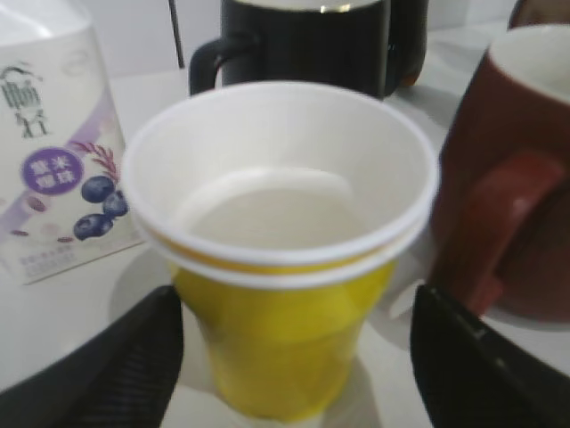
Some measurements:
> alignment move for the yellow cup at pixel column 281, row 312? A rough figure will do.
left: 0 centimeters, then up: 2 centimeters
